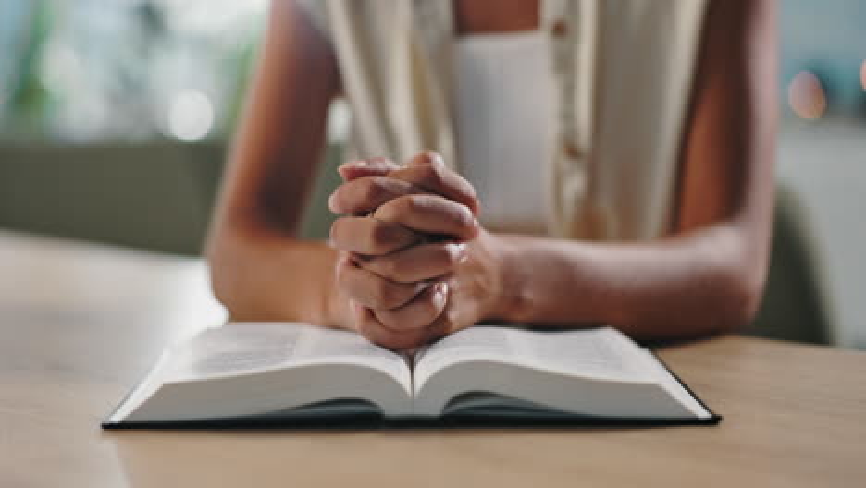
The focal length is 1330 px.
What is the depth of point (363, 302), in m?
0.744
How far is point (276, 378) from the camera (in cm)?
66.0
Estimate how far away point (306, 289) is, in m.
0.863
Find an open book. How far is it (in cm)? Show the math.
Pixel: (404, 379)
Edge pixels: (148, 379), (715, 418)
Size in pixels = √((715 - 148)² + (418 - 379)²) = 568 px
Actual size ≈ 28.5 cm
Distance from the camera = focal length · actual size / size in pixels = 1330 · 28.5 / 568 = 66.7 cm
